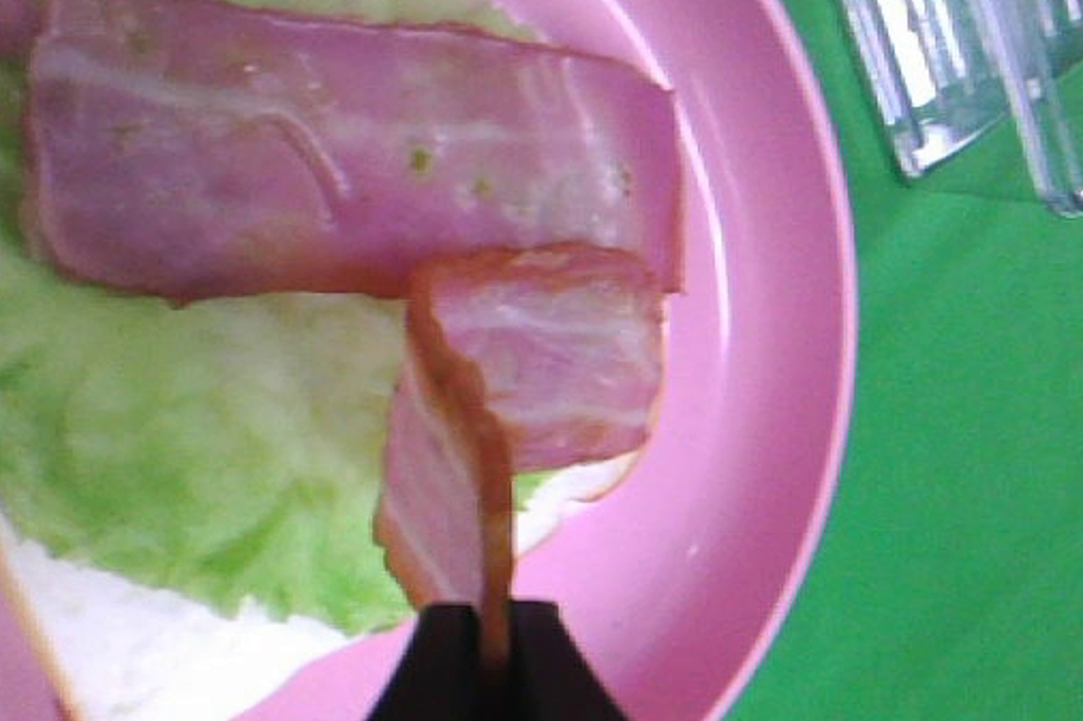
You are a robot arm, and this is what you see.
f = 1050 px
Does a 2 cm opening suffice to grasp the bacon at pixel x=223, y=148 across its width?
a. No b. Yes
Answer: a.
